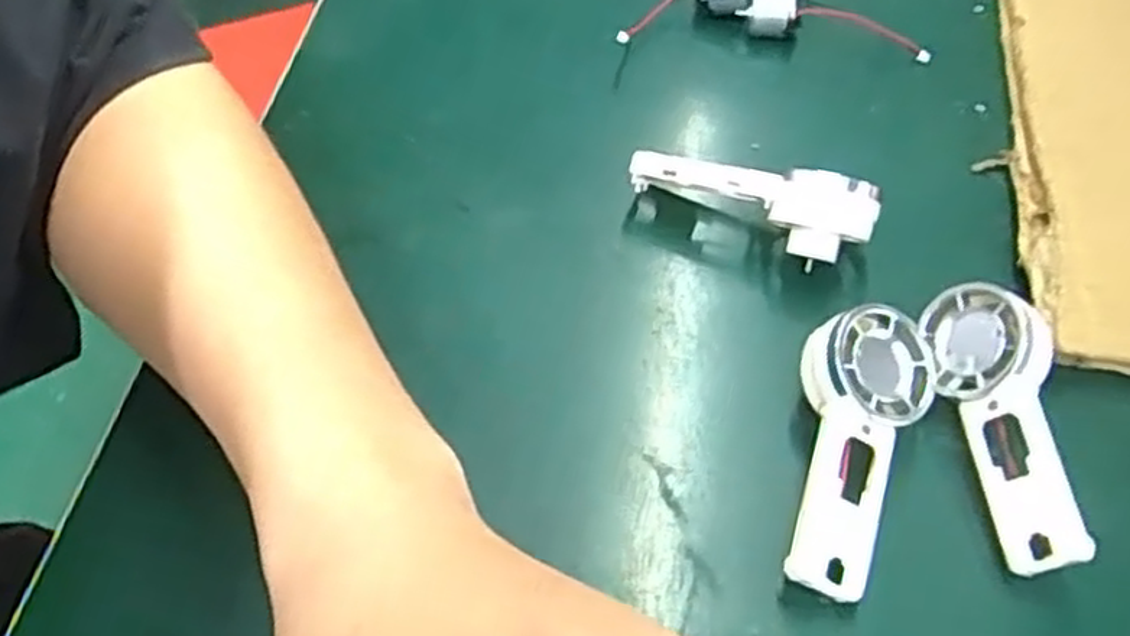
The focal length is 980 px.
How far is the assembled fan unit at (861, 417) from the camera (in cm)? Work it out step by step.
Edges: (873, 303), (848, 602)
Physical size ≈ 9.2 cm
Size in the image = √((873 − 848)² + (602 − 303)²) = 300 px
Depth = focal length × physical size ÷ size in the image = 980 × 9.2 ÷ 300 = 30.1 cm
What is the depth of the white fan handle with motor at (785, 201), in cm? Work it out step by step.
Edges: (630, 181), (881, 209)
Physical size ≈ 9.5 cm
Size in the image = √((881 − 630)² + (209 − 181)²) = 253 px
Depth = focal length × physical size ÷ size in the image = 980 × 9.5 ÷ 253 = 36.8 cm
